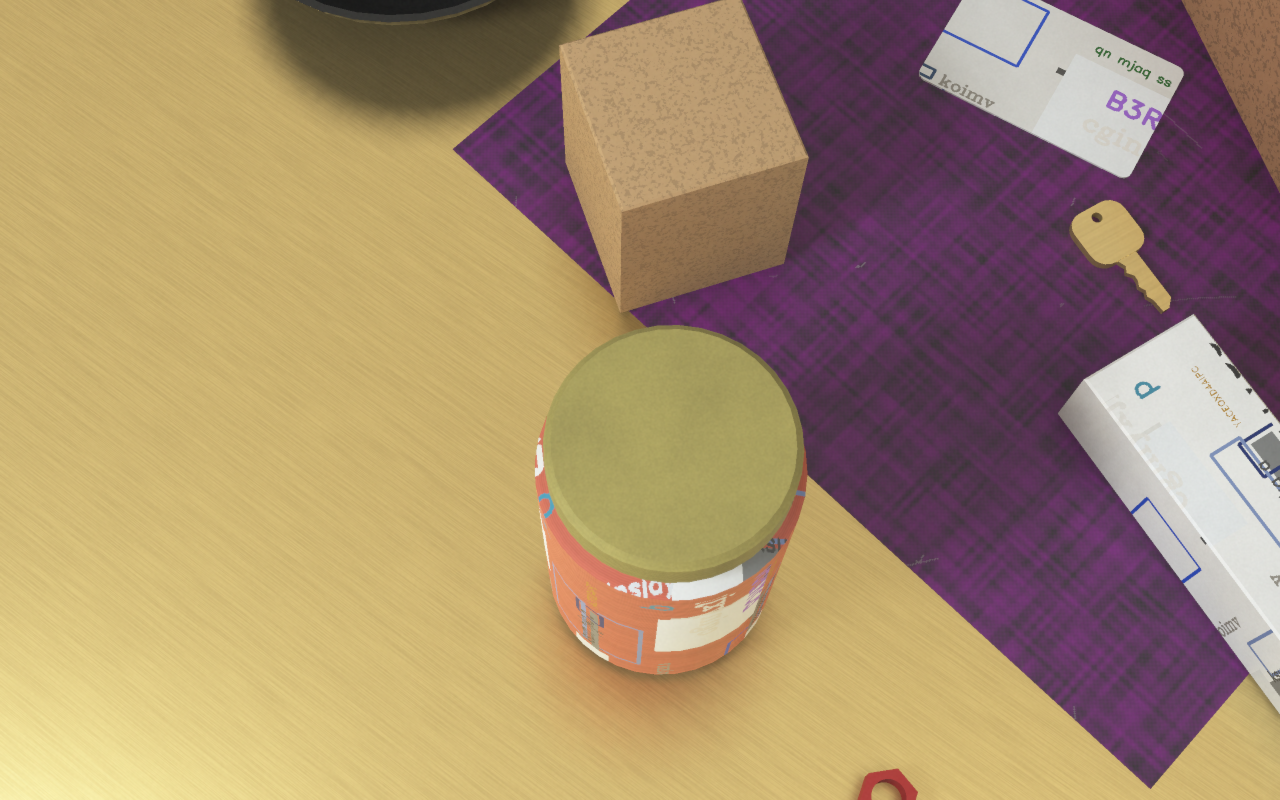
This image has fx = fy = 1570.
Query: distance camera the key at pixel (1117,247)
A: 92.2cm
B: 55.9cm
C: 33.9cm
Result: B
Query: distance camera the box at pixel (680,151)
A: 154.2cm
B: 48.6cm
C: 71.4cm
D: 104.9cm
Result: B
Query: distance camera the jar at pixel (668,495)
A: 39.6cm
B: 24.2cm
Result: A
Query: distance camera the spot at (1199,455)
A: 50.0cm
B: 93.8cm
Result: A
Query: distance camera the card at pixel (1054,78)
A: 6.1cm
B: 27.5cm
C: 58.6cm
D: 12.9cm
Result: C
